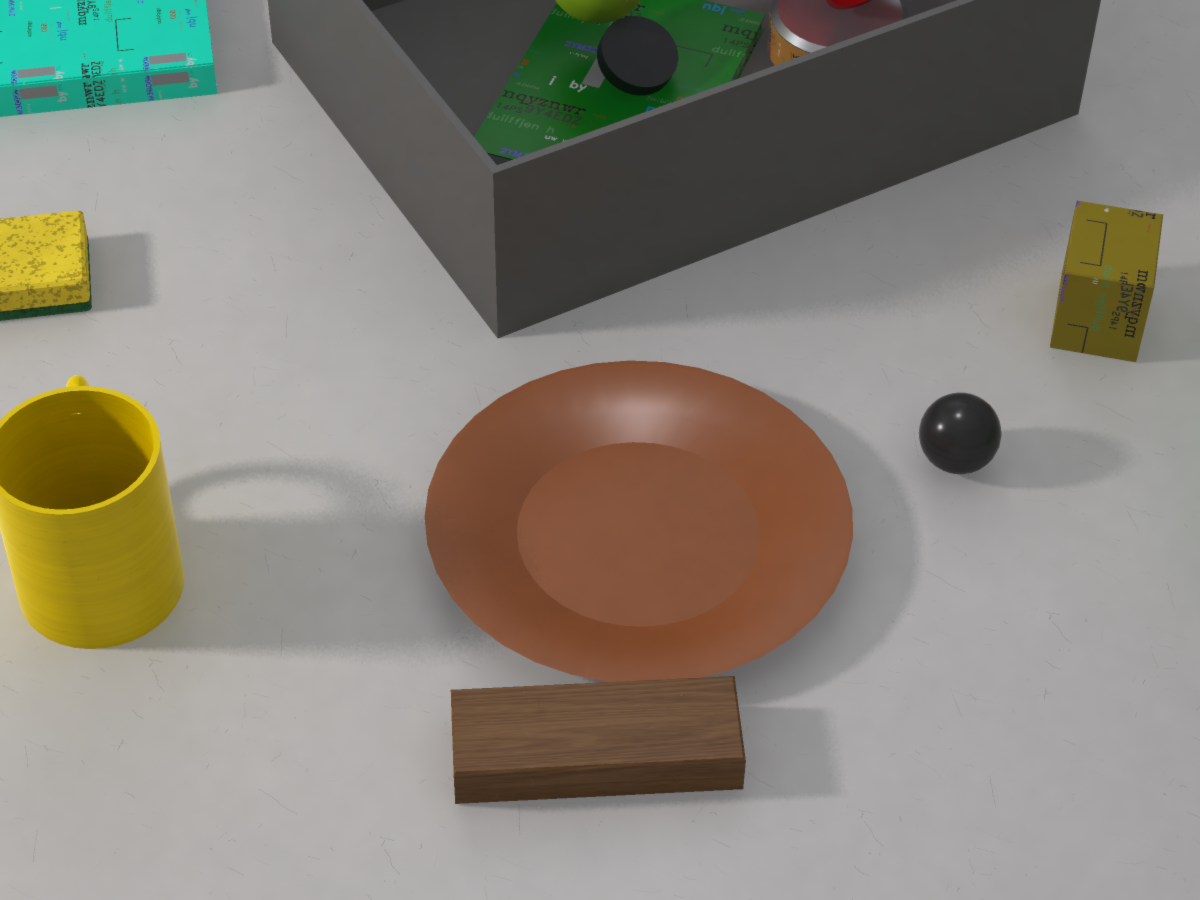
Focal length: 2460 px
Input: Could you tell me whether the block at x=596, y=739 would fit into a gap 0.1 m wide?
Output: yep
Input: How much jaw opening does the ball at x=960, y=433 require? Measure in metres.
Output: 0.04
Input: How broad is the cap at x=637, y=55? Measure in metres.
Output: 0.05
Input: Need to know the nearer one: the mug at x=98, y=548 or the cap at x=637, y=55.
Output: mug
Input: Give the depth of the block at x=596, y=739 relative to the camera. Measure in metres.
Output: 1.14
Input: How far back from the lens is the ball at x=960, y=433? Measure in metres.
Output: 1.26
